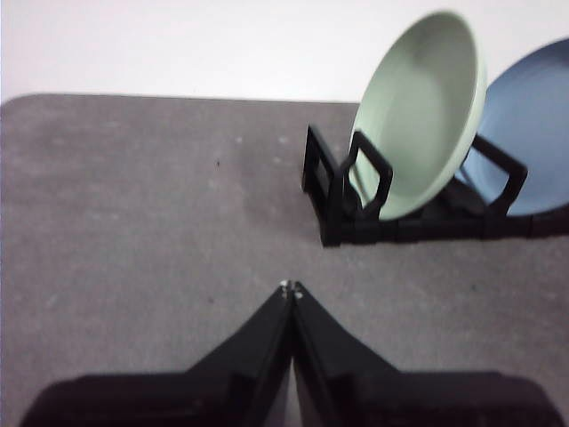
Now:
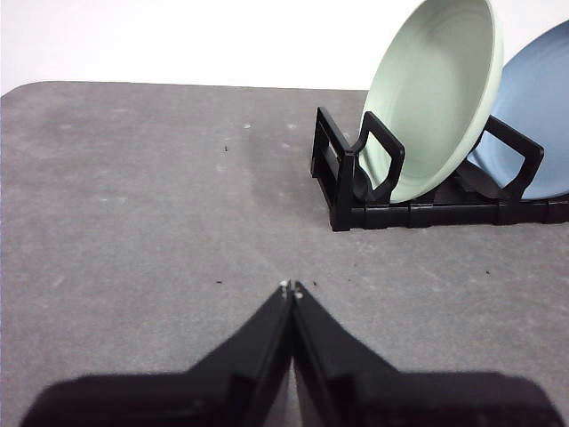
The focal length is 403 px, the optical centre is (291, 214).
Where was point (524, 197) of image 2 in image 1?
[509, 214]
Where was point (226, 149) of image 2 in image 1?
[218, 163]
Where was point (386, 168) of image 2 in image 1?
[375, 185]
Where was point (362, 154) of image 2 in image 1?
[352, 170]
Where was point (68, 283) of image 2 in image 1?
[62, 302]
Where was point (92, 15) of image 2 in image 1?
[84, 29]
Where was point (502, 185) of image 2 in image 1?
[488, 202]
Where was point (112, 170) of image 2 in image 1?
[105, 186]
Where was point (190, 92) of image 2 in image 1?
[183, 106]
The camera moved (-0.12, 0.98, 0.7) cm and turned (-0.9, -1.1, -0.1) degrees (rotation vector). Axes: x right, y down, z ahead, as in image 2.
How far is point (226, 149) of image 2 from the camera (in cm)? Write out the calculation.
In image 1: (218, 163)
Lens distortion: small
Without the rotation = (218, 163) rotated by (0.9, 1.1, 0.1) degrees = (226, 157)
Disparity in y = 157 - 149 = 8 px, too small to triangulate
Depth by eye ~ 50.8 cm
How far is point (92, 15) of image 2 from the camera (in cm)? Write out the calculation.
In image 1: (84, 29)
Lens distortion: small
Without the rotation = (84, 29) rotated by (0.9, 1.1, 0.1) degrees = (93, 23)
Disparity in y = 23 - 15 = 8 px, too small to triangulate
Depth by eye ~ 66.3 cm
